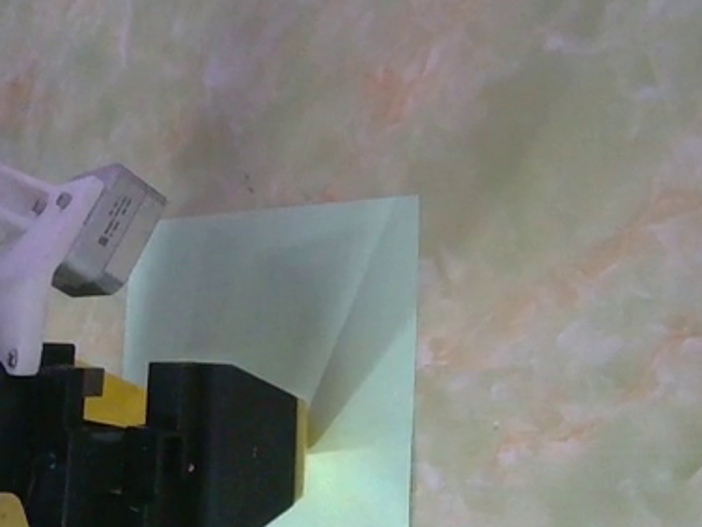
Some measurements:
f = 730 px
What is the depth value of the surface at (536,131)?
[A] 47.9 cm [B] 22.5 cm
B
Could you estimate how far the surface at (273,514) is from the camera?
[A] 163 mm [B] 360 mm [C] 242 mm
C
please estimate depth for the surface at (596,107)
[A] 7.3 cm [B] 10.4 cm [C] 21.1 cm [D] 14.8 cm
C
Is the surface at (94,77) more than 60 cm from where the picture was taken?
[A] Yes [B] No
B
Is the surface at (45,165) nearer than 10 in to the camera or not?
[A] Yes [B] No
B
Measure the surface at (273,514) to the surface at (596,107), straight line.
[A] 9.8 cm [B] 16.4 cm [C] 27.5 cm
B
